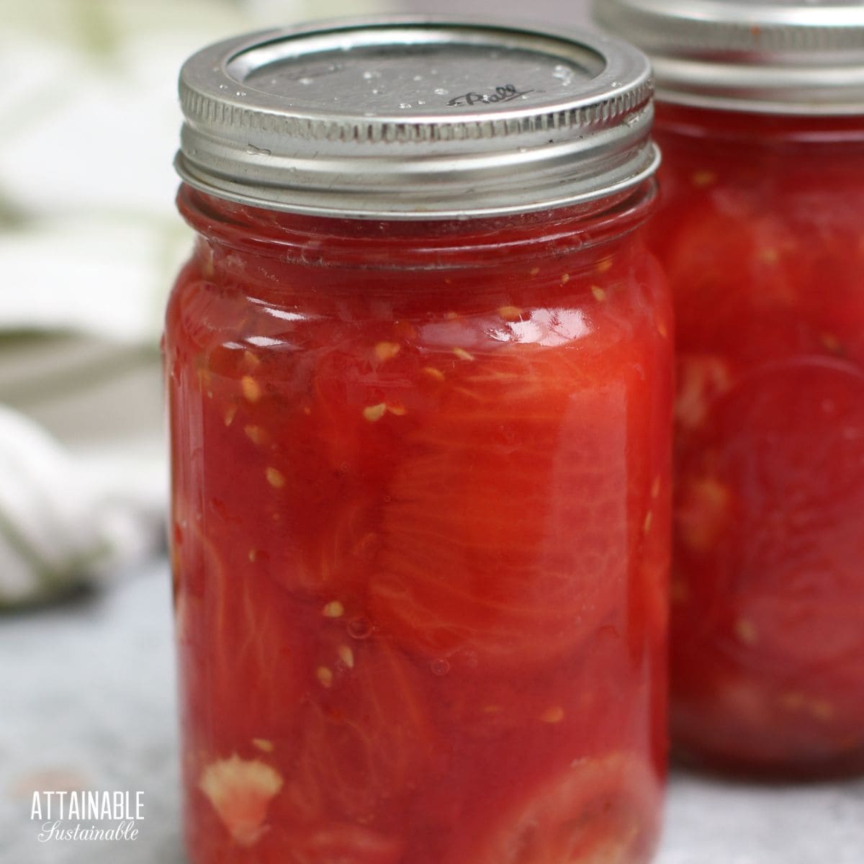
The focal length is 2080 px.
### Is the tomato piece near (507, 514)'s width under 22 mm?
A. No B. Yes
A.

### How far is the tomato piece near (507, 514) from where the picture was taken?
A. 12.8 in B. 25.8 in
A.

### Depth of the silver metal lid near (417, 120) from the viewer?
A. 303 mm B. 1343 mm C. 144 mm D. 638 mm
A.

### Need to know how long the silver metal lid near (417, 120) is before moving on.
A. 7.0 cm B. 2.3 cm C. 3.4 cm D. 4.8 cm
A.

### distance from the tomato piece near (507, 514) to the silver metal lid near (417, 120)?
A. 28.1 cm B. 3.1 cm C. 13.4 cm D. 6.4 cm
D.

